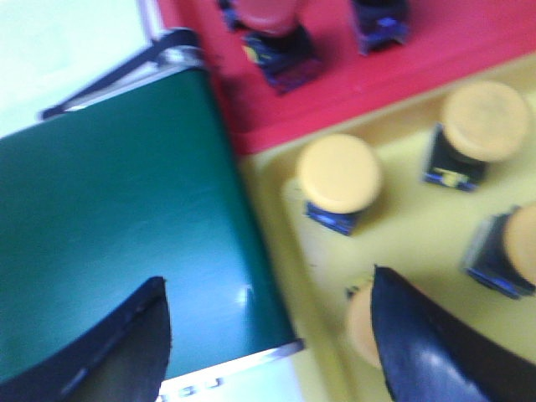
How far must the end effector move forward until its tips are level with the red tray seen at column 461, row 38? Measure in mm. 198 millimeters
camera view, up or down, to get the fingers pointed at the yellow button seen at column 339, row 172 up
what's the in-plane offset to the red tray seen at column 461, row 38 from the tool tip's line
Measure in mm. right 126 millimeters; up 69 millimeters
